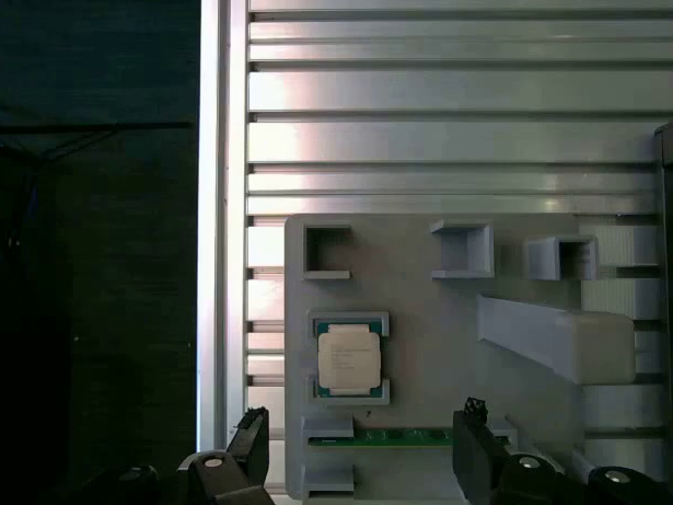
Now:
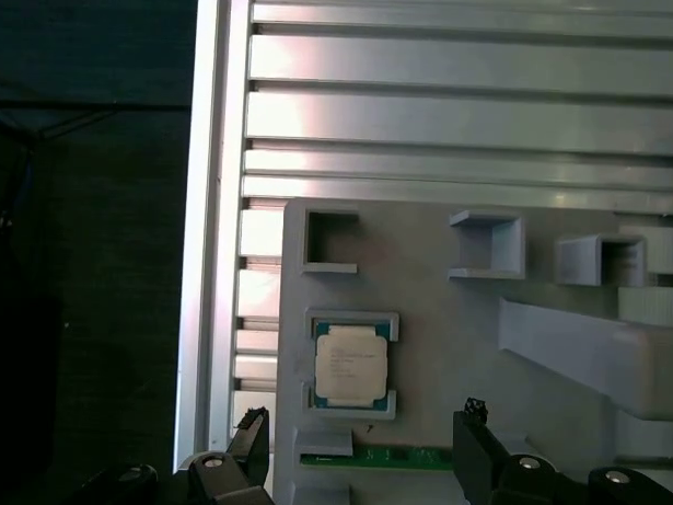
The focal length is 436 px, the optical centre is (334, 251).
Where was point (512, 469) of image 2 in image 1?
on the gripper
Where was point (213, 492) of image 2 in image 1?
on the gripper
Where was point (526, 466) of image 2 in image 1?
on the gripper
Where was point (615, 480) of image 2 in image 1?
on the gripper
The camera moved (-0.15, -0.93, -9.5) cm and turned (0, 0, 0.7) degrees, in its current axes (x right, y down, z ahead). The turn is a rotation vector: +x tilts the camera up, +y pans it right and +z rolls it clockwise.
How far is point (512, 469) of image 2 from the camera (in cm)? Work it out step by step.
Match in image 1: it moves with the camera, so can't triangulate
Depth by eye: about 10.3 cm
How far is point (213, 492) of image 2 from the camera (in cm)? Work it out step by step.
Match in image 1: it moves with the camera, so can't triangulate
Depth by eye: about 9.0 cm
